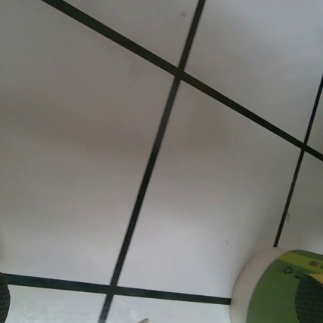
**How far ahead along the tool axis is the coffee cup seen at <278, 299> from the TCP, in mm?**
Only counting the approach direction, the coffee cup seen at <278, 299> is forward of the fingertip plane by 35 mm.

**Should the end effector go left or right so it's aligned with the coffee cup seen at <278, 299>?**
To center on the coffee cup seen at <278, 299>, the arm must translate right.

